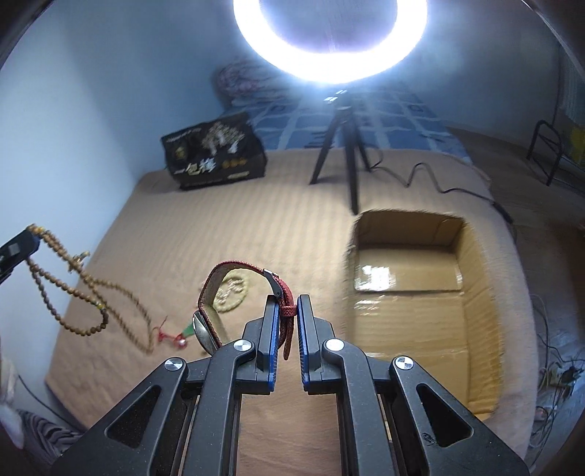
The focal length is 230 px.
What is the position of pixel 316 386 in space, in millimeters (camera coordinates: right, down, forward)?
(10, 49, 66)

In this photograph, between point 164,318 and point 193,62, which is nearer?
point 164,318

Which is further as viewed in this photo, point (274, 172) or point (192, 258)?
point (274, 172)

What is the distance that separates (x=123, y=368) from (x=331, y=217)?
446mm

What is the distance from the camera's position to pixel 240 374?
0.219ft

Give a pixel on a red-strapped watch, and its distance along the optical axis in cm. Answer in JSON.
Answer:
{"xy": [287, 310], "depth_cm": 11.3}

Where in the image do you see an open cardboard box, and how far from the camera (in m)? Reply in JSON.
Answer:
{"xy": [410, 270], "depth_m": 0.273}

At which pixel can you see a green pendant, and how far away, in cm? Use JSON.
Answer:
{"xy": [188, 330], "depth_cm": 28.8}

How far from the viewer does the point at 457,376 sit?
0.171m

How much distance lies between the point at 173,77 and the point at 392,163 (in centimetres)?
89.5

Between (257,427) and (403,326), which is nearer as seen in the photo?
(257,427)

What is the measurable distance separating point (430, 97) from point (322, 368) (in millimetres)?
1760

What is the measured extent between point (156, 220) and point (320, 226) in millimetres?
387

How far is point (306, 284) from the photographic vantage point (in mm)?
303

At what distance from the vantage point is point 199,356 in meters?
0.261

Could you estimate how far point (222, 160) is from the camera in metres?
0.461

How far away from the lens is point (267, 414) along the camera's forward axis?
203 mm

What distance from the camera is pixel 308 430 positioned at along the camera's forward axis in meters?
0.183

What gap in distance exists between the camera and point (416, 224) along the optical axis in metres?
0.273

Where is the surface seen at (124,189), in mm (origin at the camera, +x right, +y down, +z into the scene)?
(-527, -175, 569)
